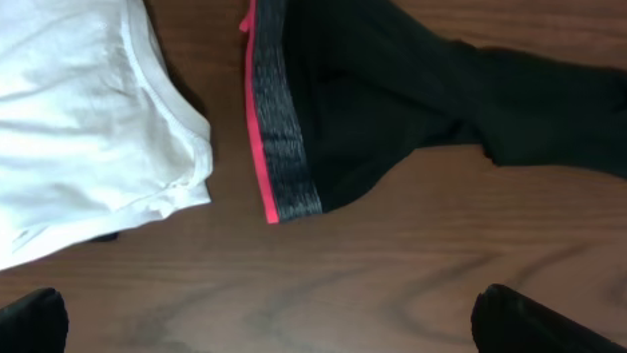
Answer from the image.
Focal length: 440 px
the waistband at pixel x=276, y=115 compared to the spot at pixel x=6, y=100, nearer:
The spot at pixel x=6, y=100.
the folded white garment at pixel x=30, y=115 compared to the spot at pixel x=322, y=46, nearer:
The folded white garment at pixel x=30, y=115.
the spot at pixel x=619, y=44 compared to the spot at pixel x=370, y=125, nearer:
The spot at pixel x=370, y=125.
